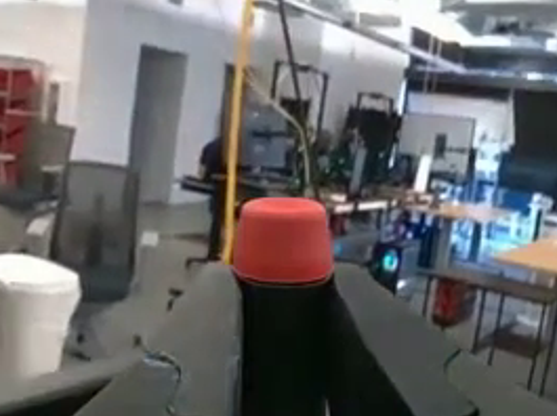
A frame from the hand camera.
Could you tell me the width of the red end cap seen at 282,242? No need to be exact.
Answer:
13 millimetres.
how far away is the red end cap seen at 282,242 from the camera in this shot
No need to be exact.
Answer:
96 millimetres.
